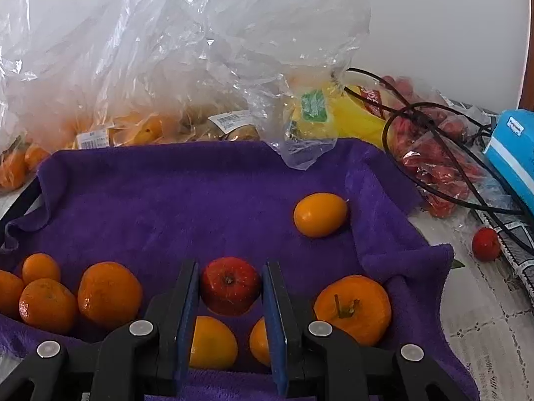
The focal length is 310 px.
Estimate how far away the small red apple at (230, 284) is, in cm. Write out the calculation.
Physical span: about 2.3 cm
Edges: (230, 256), (230, 316)
Span in the image = 316 - 256 = 60 px
Depth = focal length * physical span / span in the image = 310 * 2.3 / 60 = 11.9 cm
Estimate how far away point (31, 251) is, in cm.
23.9
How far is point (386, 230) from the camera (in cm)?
17.6
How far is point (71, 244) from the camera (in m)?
0.244
